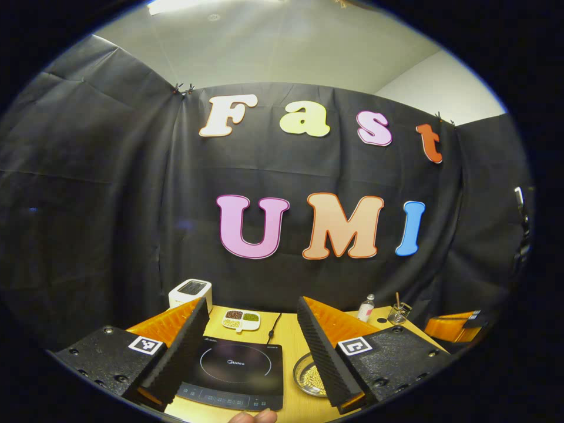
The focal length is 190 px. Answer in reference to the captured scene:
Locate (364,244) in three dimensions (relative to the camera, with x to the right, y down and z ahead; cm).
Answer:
(34.8, 15.2, 72.2)

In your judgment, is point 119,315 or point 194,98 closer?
point 119,315

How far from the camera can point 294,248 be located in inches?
29.14

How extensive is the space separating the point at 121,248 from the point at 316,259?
2.691ft

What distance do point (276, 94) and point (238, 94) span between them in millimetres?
192

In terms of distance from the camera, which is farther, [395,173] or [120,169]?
[395,173]

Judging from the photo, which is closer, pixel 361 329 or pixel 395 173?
pixel 361 329

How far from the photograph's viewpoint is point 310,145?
73.1 cm

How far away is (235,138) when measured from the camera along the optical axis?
2.502 feet

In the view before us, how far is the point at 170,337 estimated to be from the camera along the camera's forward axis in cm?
7.0

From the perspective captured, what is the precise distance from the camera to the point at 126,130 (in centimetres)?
50.8

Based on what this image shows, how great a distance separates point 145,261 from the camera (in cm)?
67.5

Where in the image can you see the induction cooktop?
(234, 373)

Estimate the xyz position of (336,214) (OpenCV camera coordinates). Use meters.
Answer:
(0.217, 0.014, 0.725)

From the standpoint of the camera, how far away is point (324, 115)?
2.383 ft

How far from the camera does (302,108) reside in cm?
74.6

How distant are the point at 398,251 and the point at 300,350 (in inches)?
25.15

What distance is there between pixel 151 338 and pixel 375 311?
1.014m
